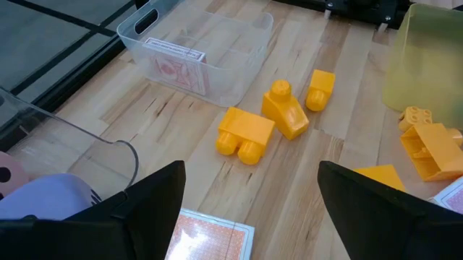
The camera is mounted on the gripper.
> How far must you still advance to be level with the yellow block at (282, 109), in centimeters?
around 19.6 cm
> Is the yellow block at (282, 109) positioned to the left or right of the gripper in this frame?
right
